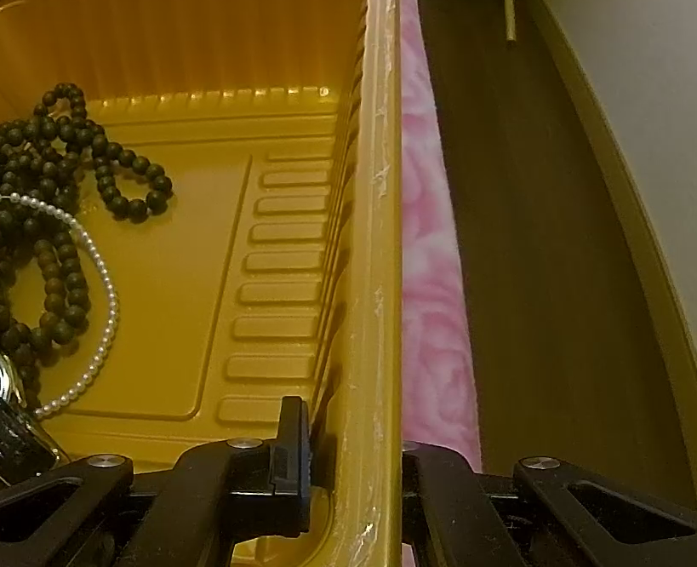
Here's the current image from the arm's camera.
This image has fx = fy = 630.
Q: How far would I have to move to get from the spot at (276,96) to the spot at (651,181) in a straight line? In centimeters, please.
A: 125.1 centimeters
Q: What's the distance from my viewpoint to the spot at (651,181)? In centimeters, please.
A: 130.1 centimeters
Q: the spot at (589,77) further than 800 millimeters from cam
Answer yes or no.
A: yes
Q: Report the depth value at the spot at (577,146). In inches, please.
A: 59.2 inches
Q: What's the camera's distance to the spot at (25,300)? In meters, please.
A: 0.213 meters
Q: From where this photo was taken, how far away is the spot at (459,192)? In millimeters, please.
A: 1286 millimeters
